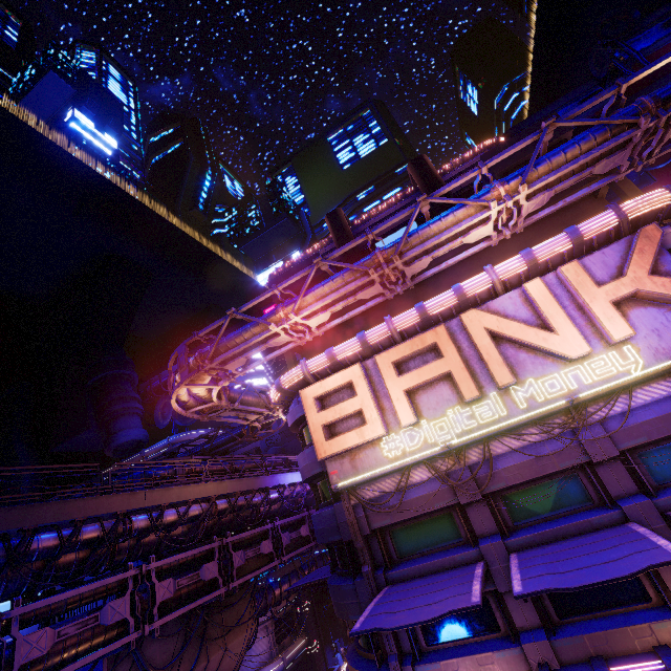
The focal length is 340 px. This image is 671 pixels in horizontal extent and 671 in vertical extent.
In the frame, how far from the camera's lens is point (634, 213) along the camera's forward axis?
13.4 meters

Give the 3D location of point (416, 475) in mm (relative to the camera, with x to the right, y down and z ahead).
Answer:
(3470, 5978, 14328)

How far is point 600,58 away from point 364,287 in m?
58.3

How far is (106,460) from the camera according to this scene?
65125 mm

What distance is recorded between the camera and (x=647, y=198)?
1331 cm

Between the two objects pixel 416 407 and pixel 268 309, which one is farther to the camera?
pixel 268 309

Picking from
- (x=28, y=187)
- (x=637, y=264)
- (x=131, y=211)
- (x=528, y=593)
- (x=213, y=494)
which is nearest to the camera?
(x=528, y=593)

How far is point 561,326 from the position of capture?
12367mm

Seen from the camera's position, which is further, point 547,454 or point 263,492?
point 263,492

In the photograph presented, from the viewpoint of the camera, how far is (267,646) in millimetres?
34594

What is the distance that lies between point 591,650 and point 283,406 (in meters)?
16.0

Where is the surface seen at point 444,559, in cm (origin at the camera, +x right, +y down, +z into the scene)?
(430, 886, 1328)

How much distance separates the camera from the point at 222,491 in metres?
18.2

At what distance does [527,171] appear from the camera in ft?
39.4

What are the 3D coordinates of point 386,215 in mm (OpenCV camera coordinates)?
(8682, -20496, 57281)

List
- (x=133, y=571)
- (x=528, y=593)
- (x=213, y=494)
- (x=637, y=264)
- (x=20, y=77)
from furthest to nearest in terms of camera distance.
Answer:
(x=20, y=77) > (x=213, y=494) > (x=133, y=571) > (x=637, y=264) > (x=528, y=593)

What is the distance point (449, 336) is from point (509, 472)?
19.1 feet

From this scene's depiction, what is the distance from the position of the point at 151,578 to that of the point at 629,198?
90.9ft

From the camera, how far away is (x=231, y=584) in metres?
18.2

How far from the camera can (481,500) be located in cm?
1295

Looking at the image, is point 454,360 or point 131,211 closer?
point 454,360

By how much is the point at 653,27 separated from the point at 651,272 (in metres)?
57.7

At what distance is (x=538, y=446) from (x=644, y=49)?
6058cm
